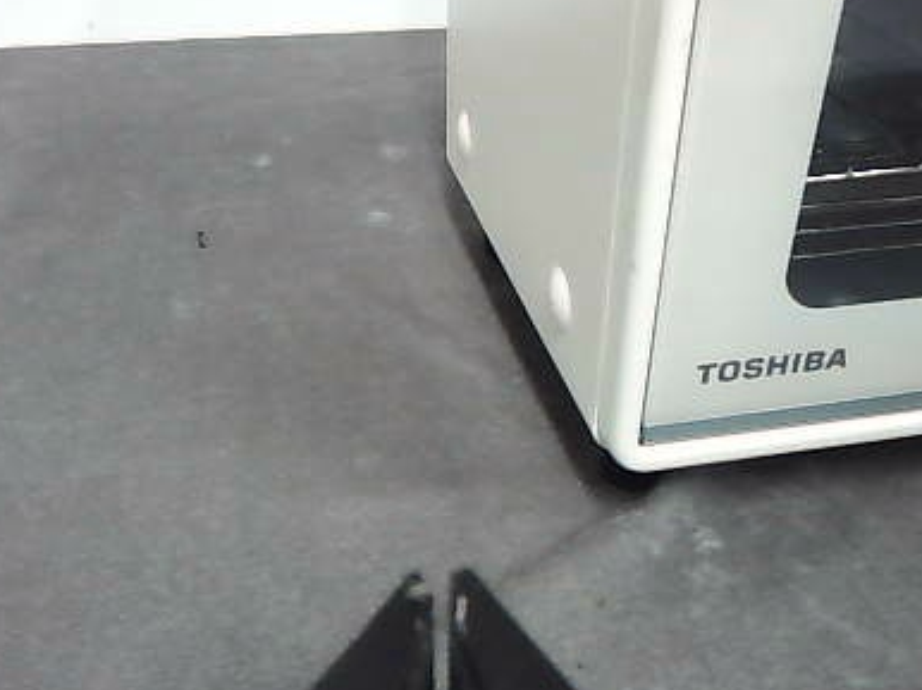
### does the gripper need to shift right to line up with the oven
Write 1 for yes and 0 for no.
1

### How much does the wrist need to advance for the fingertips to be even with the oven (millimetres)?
approximately 124 mm

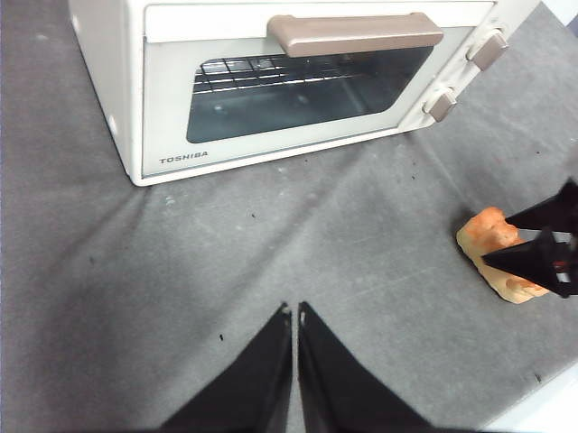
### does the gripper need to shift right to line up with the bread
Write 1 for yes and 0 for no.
1

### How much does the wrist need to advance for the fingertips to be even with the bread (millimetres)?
approximately 282 mm

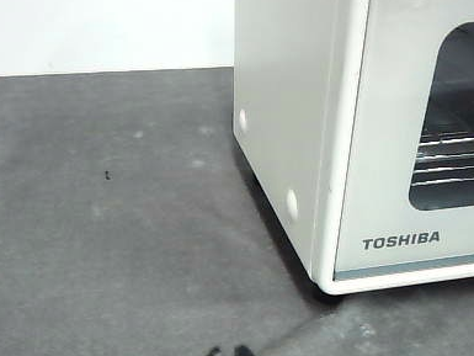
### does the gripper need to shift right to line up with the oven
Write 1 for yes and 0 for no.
1

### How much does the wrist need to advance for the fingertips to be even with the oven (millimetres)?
approximately 135 mm

